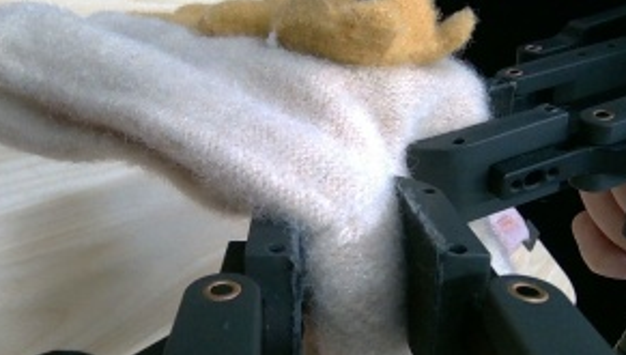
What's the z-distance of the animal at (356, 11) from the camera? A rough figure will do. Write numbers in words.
Eleven centimetres.

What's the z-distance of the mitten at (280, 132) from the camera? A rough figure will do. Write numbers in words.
Nine centimetres.

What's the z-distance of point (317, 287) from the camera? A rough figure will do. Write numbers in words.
Nine centimetres.

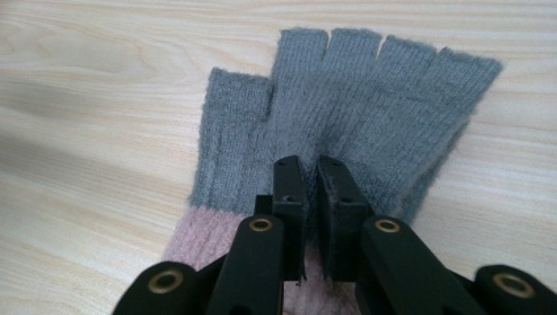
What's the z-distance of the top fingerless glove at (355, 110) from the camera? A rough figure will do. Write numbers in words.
Ten centimetres.

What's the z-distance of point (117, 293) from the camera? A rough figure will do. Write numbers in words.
Fifteen centimetres.

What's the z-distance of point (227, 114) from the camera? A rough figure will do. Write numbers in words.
Twelve centimetres.

